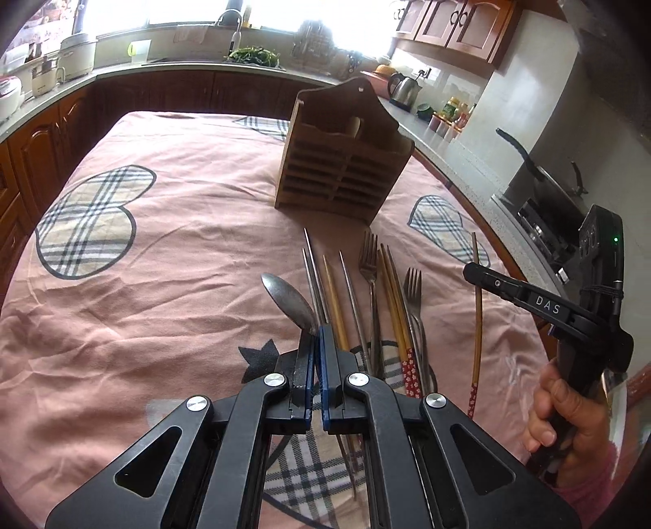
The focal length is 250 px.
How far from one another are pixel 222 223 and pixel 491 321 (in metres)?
0.373

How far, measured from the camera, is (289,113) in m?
1.181

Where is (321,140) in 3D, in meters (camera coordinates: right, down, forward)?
(0.009, -0.138, 0.250)

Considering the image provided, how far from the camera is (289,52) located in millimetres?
1164

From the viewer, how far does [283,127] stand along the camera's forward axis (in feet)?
1.677

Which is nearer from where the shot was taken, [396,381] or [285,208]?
[396,381]

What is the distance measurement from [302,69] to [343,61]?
0.983 ft

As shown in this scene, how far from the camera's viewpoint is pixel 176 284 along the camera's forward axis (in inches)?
7.76

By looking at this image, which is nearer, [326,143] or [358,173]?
[326,143]

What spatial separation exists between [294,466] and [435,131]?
1.344 m

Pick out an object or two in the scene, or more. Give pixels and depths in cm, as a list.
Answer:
- metal spoon (289, 302): 10.5 cm
- pale wooden chopstick (334, 292): 24.6 cm
- pink cloth (162, 252): 21.2 cm
- holder (342, 163): 27.5 cm

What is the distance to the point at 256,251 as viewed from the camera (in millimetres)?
254

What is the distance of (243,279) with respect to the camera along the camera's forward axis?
22.5cm

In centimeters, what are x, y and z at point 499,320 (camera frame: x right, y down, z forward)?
(27.3, 7.8, 28.9)

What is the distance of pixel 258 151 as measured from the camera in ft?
1.290

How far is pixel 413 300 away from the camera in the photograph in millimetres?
278

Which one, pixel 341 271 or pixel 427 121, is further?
pixel 427 121

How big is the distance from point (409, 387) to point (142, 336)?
0.232 m
